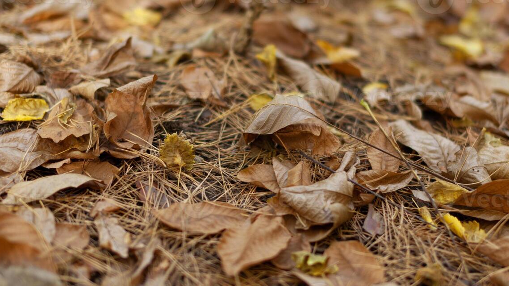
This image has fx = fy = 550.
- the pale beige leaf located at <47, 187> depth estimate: 0.343 m
